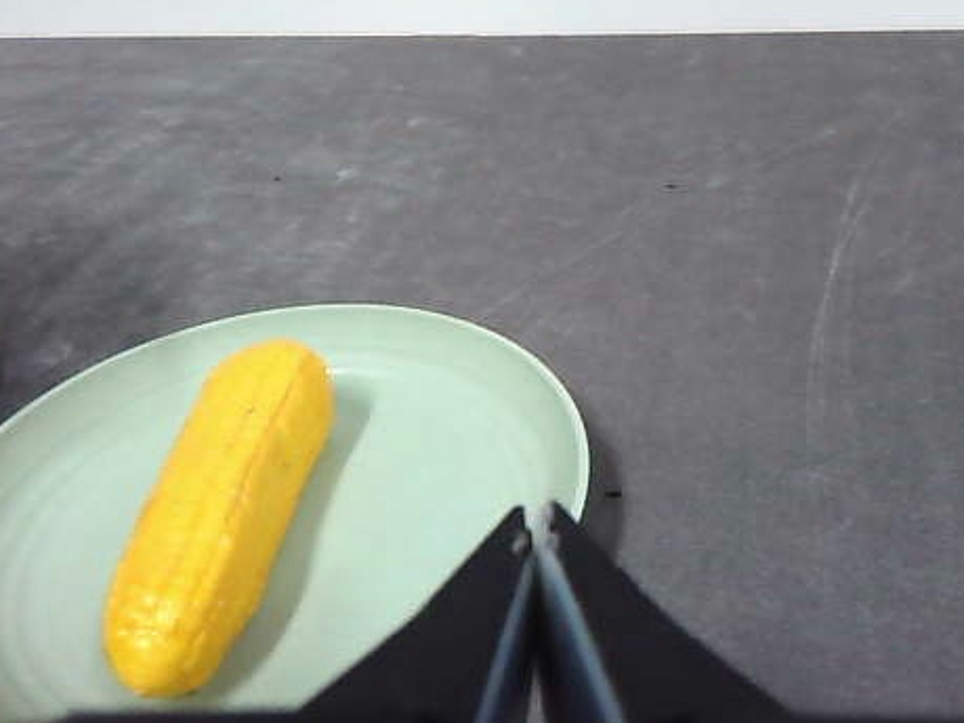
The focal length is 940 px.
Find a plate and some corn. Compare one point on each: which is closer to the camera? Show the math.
Plate: pixel (458, 431), depth ≈ 33.7 cm
Corn: pixel (196, 564), depth ≈ 25.0 cm
Depths: 25.0 < 33.7
Closer: corn
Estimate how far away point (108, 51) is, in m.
0.806
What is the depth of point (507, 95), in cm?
65.6
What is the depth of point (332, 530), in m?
0.303
